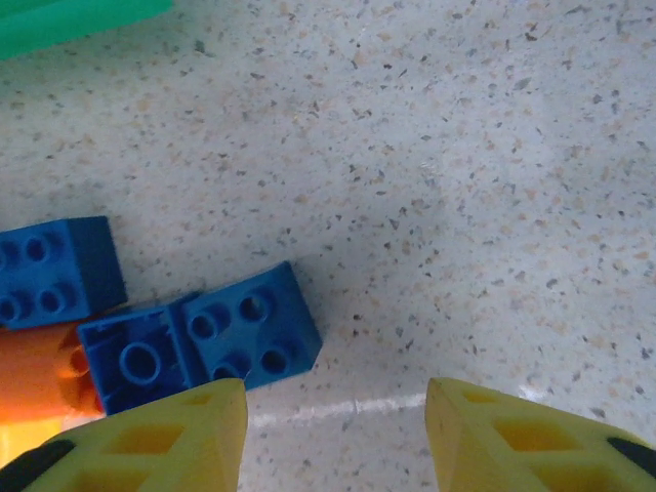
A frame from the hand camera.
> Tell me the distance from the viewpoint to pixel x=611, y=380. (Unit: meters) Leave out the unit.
0.122
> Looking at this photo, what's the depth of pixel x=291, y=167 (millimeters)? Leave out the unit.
128
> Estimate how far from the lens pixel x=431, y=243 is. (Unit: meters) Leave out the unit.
0.124
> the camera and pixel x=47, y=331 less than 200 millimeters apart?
yep
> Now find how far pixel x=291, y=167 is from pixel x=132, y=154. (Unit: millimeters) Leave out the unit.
56
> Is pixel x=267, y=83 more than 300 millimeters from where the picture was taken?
nope
